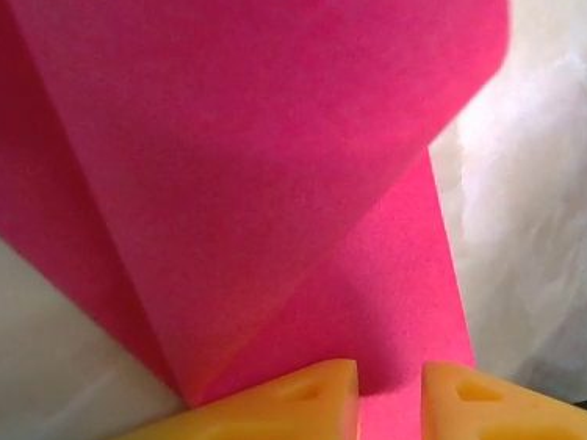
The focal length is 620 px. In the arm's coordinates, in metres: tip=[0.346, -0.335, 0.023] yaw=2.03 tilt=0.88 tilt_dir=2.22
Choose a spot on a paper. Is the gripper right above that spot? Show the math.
Paper: pixel (254, 66)
Going straight down, the gripper lands at: (379, 384)
Error right in the picture: about -0.018 m
Error up in the picture: about 0.051 m
Picture right, in the arm's axes = (cos(yaw), sin(yaw)) = (cos(2.03), sin(2.03)) = (-0.443, 0.896)
Picture up, in the arm's axes = (-sin(yaw), cos(yaw)) = (-0.896, -0.443)
Move = error right * picture right + error up * picture up = -0.018 * (-0.443, 0.896) + 0.051 * (-0.896, -0.443) = (-0.038, -0.039) m
Goal = tip + move = (0.346, -0.335) + (-0.038, -0.039) = (0.308, -0.374) m
Length of the move = sqrt((-0.038)^2 + (-0.039)^2) = 0.054 m
Lined up (within 0.02 m)? 0.054 >= 0.02, so no
